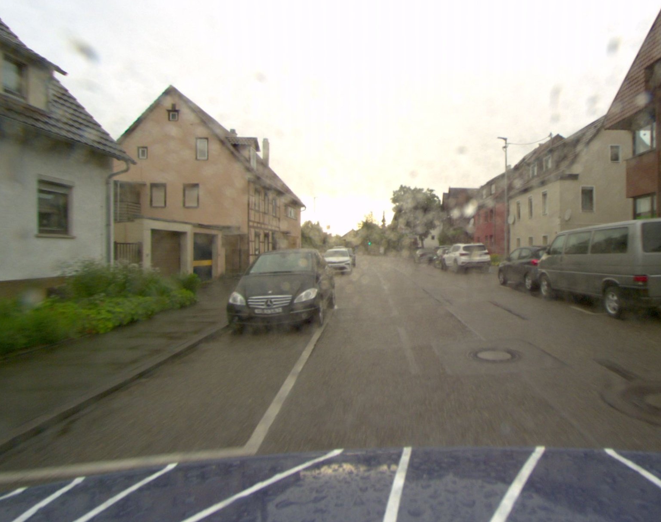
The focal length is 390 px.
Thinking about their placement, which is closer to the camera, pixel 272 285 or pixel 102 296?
pixel 272 285

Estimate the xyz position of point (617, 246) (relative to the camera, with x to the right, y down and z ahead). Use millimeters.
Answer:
(7069, -334, 8462)

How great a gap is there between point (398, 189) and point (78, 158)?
4625 centimetres

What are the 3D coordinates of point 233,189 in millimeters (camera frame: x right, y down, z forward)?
(-5326, -4197, 24387)

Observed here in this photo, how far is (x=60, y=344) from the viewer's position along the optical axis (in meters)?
7.39

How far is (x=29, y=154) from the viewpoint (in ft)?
33.6

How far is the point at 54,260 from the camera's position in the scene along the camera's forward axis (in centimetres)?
1094

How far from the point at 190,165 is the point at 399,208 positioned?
3624cm

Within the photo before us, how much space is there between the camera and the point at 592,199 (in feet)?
66.3

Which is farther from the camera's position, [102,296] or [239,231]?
[239,231]

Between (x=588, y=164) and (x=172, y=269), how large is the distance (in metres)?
21.7

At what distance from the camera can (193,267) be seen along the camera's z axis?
713 inches

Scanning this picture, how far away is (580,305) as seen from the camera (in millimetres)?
9184

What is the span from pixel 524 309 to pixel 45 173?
11.9 m

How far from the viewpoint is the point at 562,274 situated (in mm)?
8822

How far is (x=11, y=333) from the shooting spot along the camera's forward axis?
648cm

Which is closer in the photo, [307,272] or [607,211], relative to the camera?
[307,272]

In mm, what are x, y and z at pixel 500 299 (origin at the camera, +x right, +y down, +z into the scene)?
(5197, 1177, 11138)

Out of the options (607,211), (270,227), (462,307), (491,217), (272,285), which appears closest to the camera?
(272,285)

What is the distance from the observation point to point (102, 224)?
12.4 metres

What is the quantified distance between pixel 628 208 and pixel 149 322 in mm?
23741

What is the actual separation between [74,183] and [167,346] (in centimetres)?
638

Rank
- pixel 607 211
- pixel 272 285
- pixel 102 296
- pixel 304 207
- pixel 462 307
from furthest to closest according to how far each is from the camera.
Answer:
pixel 304 207 > pixel 607 211 > pixel 462 307 > pixel 102 296 > pixel 272 285
